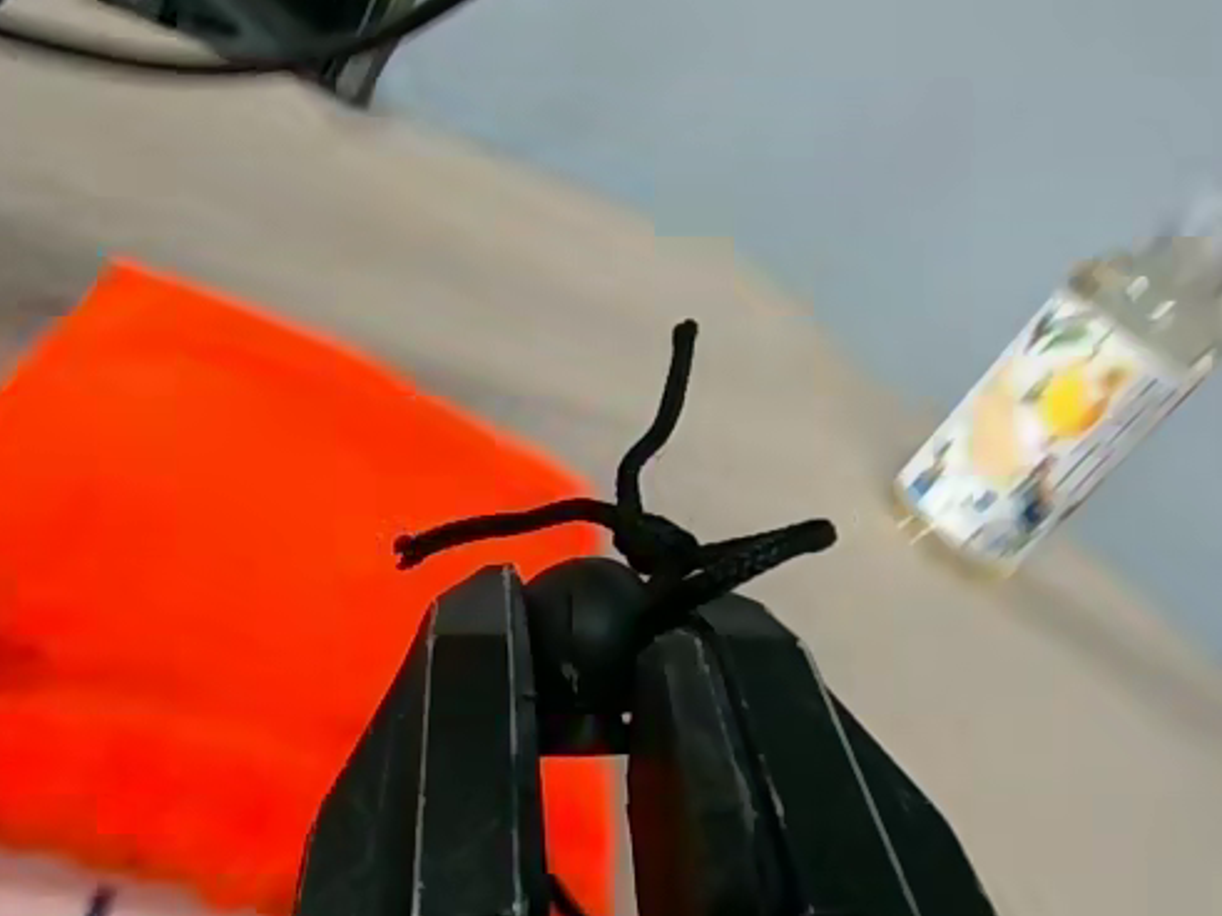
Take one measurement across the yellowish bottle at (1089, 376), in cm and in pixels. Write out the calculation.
Physical size ≈ 6.2 cm
Opposite edges: (1033, 320), (1145, 432)
Size in the image = √((1145 - 1033)² + (432 - 320)²) = 158 px
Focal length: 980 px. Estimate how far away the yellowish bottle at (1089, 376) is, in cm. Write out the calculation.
Depth = focal length × physical size / size in the image = 980 × 6.2 / 158 = 38.5 cm
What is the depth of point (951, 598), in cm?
42.2
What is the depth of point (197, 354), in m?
0.25
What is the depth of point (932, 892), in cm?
6.1
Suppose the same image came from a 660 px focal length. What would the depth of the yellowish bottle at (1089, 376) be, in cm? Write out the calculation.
Depth = focal length × physical size / size in the image = 660 × 6.2 / 158 = 25.9 cm
